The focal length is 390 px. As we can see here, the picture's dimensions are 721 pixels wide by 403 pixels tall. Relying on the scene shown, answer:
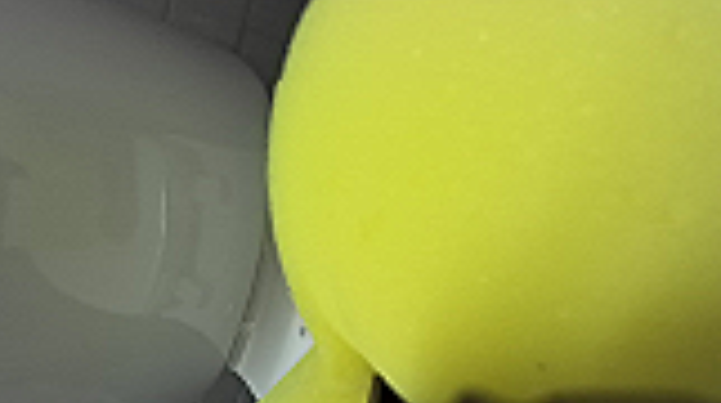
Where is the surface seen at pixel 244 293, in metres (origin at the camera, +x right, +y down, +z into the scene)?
(-0.099, 0.078, 0.326)

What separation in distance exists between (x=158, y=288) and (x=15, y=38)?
0.176 m

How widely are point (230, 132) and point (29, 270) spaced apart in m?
0.156

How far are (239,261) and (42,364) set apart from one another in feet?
0.464

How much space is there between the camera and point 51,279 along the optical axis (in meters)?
0.231

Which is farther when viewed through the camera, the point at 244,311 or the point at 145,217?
the point at 244,311

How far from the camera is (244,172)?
0.308 meters

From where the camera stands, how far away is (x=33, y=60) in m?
0.217

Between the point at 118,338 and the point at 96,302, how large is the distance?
0.119 ft

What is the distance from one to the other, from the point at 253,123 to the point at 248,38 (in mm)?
175

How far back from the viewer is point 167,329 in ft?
0.969

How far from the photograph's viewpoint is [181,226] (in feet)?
0.920

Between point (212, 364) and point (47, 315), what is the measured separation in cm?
14.3

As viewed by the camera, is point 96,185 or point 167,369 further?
point 167,369

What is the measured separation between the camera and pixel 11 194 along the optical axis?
0.687 ft

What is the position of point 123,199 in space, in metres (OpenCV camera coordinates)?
(-0.156, -0.001, 0.251)

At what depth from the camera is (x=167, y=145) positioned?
269 millimetres

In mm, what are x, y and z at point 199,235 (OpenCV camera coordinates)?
(-122, 25, 290)

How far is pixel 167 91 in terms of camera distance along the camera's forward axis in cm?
27.3

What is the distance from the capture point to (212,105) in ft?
0.970
